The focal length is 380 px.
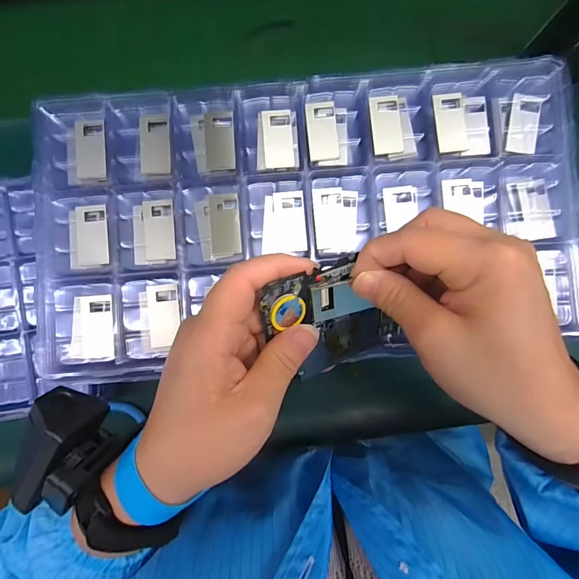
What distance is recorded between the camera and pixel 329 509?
0.733ft

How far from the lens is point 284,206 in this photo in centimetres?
27.5

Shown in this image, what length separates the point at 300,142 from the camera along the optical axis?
0.278 m

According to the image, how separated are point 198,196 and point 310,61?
0.222 meters

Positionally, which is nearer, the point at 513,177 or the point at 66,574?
the point at 66,574

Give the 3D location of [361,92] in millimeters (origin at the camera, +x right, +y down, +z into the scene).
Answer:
(53, -144, 276)

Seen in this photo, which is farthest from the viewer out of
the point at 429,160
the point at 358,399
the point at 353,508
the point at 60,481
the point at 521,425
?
the point at 358,399

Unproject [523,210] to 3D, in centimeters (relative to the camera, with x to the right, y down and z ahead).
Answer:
(17.4, -5.8, 27.8)

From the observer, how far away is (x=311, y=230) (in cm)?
27.2

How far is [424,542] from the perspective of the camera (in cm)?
19.4

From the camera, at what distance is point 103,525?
19.0 cm

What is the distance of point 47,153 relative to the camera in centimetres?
27.8

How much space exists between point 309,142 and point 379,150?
0.167 ft

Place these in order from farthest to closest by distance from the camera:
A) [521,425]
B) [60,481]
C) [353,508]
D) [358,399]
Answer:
[358,399], [353,508], [60,481], [521,425]

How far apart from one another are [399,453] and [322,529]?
13.7cm

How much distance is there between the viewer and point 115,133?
0.284m

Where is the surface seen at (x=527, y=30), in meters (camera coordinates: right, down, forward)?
(0.241, -0.261, 0.380)

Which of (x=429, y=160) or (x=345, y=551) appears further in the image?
(x=429, y=160)

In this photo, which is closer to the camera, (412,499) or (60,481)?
(60,481)

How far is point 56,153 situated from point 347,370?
0.310 meters

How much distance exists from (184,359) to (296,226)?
13.9 centimetres

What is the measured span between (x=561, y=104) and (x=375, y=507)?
0.999 ft

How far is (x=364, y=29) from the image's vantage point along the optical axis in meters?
0.401
